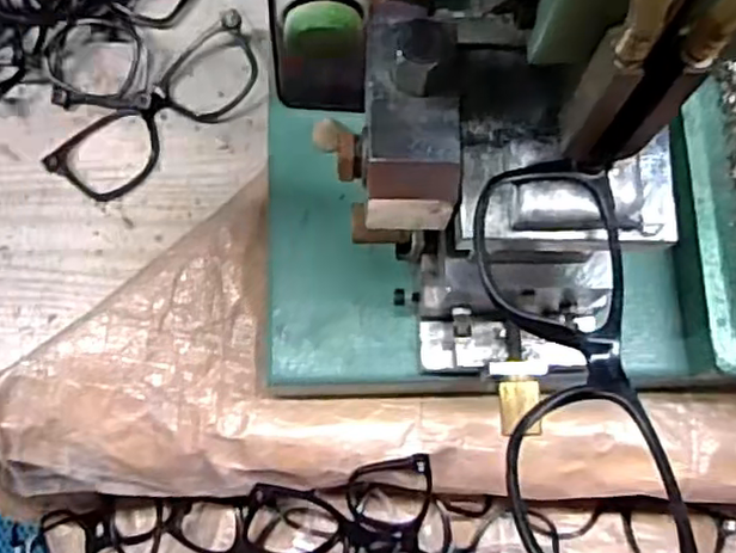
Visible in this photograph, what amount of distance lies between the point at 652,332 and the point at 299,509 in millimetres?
250

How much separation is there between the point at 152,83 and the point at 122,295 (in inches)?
5.37

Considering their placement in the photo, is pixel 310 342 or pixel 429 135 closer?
pixel 429 135

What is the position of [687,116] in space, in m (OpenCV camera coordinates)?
(0.160, -0.080, 0.393)

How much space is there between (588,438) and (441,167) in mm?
218

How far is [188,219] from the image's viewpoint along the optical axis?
1.482 feet

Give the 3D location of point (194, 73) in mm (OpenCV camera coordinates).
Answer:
(-106, -123, 468)

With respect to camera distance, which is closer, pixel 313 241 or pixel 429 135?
pixel 429 135

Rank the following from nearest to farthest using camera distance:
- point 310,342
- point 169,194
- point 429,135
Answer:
point 429,135 → point 310,342 → point 169,194

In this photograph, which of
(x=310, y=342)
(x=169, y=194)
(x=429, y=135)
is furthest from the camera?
(x=169, y=194)

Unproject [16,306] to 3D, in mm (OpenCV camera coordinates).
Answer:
(-201, 17, 437)

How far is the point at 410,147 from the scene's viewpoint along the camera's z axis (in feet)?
0.844

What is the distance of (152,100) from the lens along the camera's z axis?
464 mm

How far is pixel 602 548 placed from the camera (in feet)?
1.654

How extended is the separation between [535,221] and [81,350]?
0.855 feet

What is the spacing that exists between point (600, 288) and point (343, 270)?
0.127m

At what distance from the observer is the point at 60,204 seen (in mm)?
451

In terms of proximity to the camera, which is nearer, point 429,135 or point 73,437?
point 429,135

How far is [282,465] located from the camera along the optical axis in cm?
41.8

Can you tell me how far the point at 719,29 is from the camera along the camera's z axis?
18.5 centimetres

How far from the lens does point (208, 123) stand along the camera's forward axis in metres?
0.465

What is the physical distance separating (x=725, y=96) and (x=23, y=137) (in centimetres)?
39.4

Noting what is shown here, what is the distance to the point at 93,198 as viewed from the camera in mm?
452
